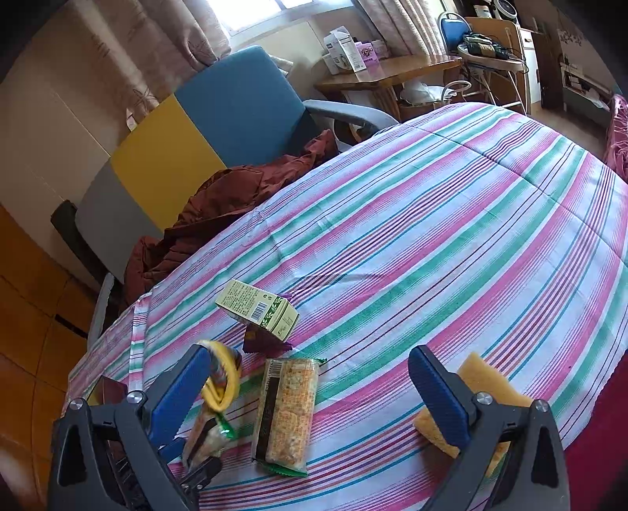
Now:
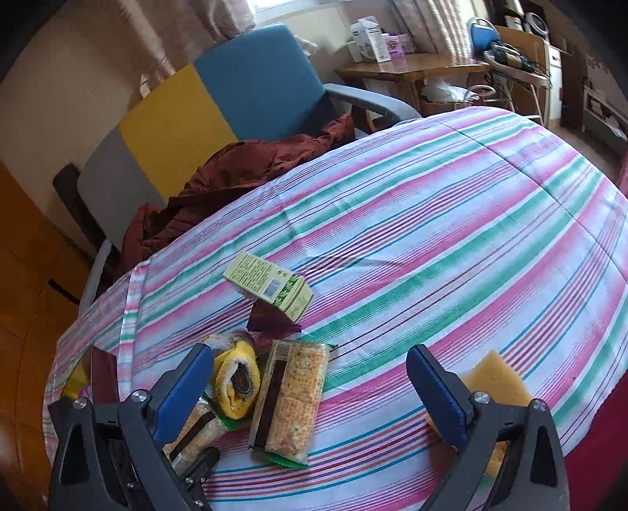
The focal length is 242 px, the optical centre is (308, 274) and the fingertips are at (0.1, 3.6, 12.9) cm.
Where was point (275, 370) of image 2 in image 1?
[270, 387]
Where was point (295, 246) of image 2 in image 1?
[283, 268]
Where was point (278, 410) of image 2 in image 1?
[275, 424]
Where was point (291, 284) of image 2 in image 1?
[276, 306]
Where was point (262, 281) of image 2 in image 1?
[250, 305]
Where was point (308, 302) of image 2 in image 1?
[295, 321]
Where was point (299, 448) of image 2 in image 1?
[296, 458]
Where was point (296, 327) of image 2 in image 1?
[286, 345]
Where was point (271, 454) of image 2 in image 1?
[271, 465]
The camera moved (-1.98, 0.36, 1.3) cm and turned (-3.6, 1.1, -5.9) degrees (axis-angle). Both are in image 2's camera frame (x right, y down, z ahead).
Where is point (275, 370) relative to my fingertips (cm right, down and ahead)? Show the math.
In image 1: (270, 387)
Lens distortion: too large to triangulate
Estimated depth ≈ 18.7 cm
Right of the camera ≈ -2.7 cm
Down from the camera ≈ 7.9 cm
Offset = (right, down, depth) − fingertips = (-2.7, 7.9, 18.7) − (0.1, 3.6, 12.9) = (-2.8, 4.3, 5.8) cm
Between the fingers? no
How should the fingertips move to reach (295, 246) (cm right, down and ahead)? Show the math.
In image 1: (283, 268)
Lens distortion: small
Corrected for the turn = (283, 268) rotated by (3.6, -1.1, 5.9) degrees = (280, 250)
Disparity in x = 280 − 295 = -15 px
Pixels from centre = 280 − 308 = -28 px
Depth = (focal length × move right − pixels from centre × move ahead) ÷ disparity = (242 × (-1.98) − (-28) × 1.3) ÷ (-15) = (-479.16 − (-36.4)) ÷ (-15) = -442.76 ÷ (-15) = 29.5 cm
Right of the camera = (x − centre x) × depth ÷ focal length = (295 − 308) × 29.5 ÷ 242 = -1.6 cm
Down from the camera = (y − centre y) × depth ÷ focal length = (246 − 274) × 29.5 ÷ 242 = -3.4 cm
Offset = (right, down, depth) − fingertips = (-1.6, -3.4, 29.5) − (0.1, 3.6, 12.9) = (-1.7, -7.0, 16.6) cm
Between the fingers? no
